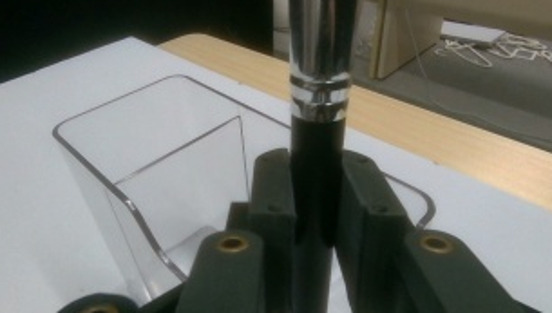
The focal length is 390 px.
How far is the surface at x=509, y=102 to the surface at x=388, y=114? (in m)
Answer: Estimated: 1.51 metres.
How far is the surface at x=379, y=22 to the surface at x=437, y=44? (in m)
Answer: Estimated: 0.61 metres.
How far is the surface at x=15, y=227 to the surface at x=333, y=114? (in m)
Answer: Estimated: 0.25 metres.
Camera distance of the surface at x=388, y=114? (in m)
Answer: Its depth is about 0.37 metres.
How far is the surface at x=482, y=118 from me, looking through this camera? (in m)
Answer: 1.53 metres.
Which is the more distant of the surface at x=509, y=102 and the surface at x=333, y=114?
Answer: The surface at x=509, y=102 is the farther one.
